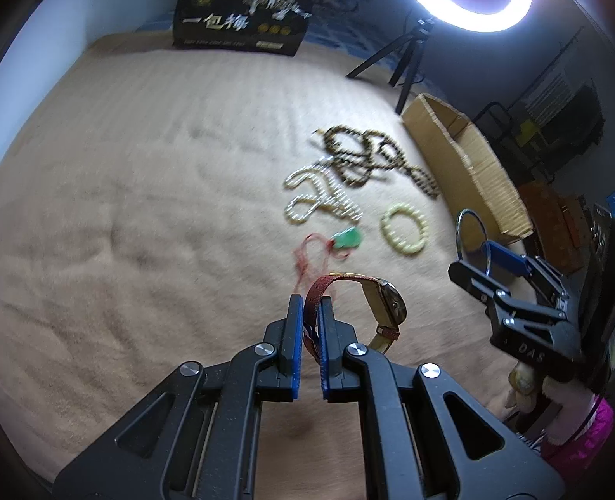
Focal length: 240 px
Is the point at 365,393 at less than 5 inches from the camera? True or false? true
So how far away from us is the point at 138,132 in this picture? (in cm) Its depth is about 18.2 centimeters.
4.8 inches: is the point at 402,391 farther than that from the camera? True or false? false
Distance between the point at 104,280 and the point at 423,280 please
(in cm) It comes to 28.7 centimeters.
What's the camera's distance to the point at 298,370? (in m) It's 0.075 meters away.
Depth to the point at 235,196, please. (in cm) The point at 235,196 sits about 19.2 centimeters away.
